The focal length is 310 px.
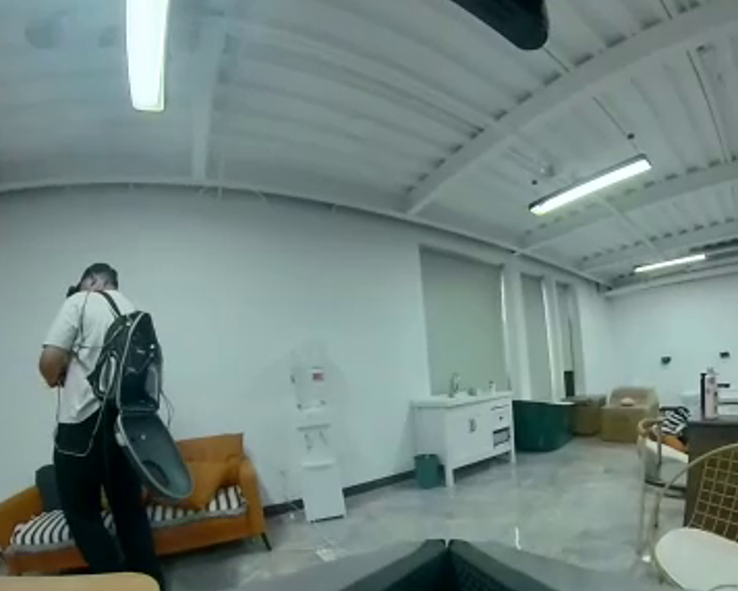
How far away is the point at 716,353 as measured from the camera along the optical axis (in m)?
3.170

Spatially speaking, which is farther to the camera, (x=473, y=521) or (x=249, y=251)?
(x=249, y=251)

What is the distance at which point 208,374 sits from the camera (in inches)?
91.30

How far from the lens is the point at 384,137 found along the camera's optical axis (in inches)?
98.76

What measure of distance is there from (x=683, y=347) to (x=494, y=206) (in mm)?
4178

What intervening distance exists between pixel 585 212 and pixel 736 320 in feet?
11.372

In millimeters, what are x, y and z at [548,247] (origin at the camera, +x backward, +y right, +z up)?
(-4200, 2545, 814)

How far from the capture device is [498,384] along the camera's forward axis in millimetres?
3585

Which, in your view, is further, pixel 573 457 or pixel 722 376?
pixel 722 376

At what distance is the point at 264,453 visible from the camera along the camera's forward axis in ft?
7.531

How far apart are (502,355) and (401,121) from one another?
9.495ft

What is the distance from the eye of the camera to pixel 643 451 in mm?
1035

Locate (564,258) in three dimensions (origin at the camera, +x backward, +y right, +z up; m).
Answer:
(-4.388, 2.977, 0.727)

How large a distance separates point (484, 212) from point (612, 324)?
3.564 metres

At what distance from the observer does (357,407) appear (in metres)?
2.710

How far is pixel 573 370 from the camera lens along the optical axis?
4.247 m

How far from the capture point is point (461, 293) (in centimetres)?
364.8

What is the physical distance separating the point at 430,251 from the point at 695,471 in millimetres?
3194

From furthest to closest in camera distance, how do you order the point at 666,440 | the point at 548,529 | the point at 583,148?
the point at 583,148 > the point at 666,440 > the point at 548,529

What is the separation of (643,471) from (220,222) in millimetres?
3390

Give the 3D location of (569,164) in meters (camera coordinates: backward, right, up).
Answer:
(-2.592, 1.763, 1.333)

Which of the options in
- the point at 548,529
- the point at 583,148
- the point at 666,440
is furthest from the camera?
the point at 583,148

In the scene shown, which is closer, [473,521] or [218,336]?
[473,521]
